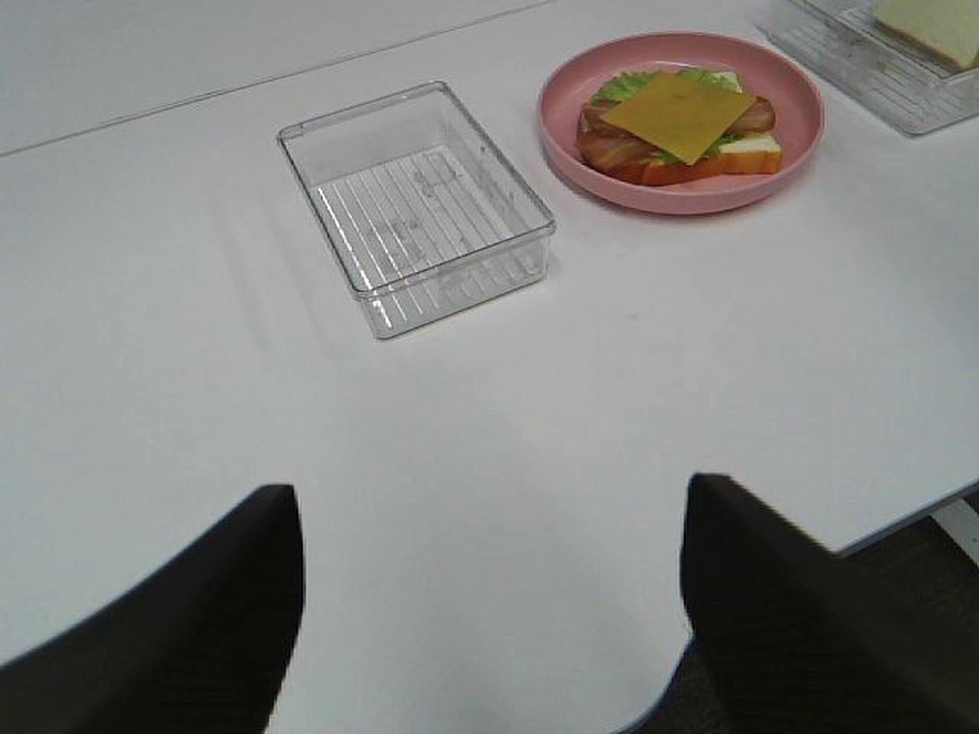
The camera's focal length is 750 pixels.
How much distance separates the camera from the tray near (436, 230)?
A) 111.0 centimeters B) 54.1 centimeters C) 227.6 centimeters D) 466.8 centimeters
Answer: B
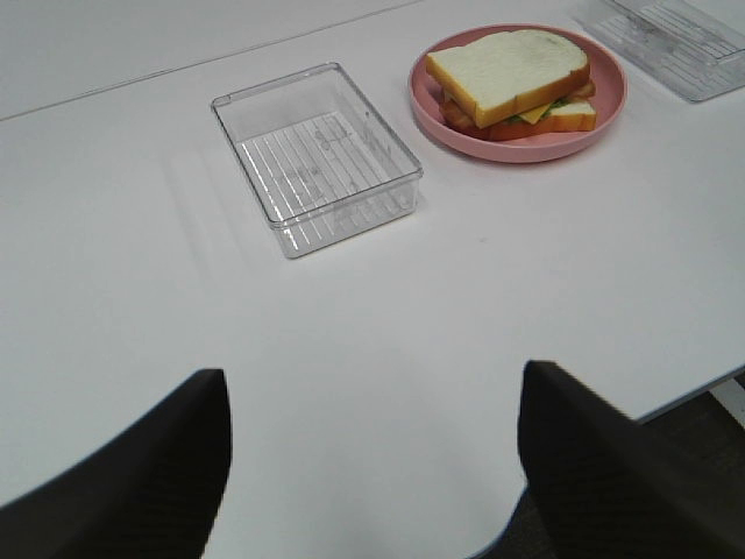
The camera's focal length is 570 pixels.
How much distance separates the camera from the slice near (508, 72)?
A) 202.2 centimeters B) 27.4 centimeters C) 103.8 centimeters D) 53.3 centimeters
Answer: D
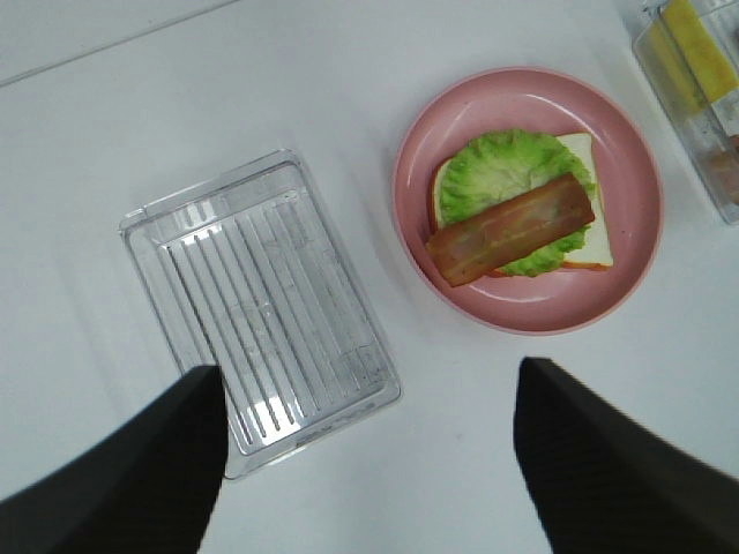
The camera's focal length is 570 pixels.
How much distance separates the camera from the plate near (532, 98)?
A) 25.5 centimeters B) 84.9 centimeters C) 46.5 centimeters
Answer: C
